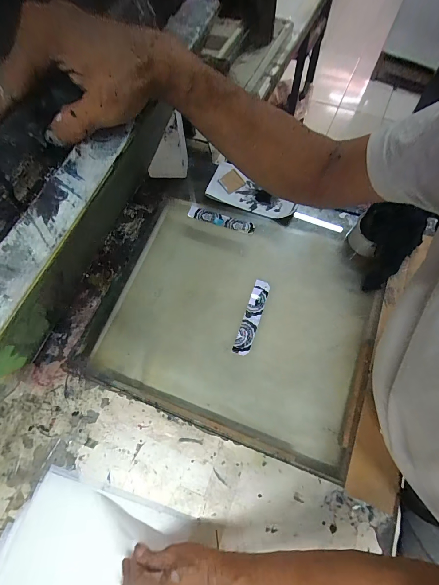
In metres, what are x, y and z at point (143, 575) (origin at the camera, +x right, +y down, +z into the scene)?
(-0.101, 0.378, 0.377)

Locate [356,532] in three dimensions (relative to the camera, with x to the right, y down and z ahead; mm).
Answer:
(209, 366, 430)

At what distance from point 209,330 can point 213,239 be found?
0.217m

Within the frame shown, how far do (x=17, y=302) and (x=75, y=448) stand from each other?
1.341 feet

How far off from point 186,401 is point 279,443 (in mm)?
187

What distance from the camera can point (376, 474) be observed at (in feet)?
1.487

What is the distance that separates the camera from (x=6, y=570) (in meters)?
0.423

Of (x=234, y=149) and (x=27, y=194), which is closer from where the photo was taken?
(x=27, y=194)

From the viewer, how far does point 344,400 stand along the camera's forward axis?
533mm

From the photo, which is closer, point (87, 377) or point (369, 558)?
point (369, 558)

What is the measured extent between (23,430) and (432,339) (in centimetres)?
62.3

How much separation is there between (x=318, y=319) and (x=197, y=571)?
1.457ft

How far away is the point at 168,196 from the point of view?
692 mm

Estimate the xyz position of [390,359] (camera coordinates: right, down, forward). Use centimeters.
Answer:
(23.2, 9.0, 38.2)

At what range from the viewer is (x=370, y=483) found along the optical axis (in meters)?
0.449

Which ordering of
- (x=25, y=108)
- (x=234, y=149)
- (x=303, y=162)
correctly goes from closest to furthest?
(x=25, y=108)
(x=234, y=149)
(x=303, y=162)

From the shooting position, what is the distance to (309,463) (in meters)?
0.472

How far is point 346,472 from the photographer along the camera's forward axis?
1.513 ft

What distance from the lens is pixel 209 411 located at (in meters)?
0.532

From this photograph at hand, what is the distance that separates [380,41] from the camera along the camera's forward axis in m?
1.952

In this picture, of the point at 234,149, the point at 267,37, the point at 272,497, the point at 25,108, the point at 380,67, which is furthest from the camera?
the point at 380,67

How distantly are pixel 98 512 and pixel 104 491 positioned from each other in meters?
0.029
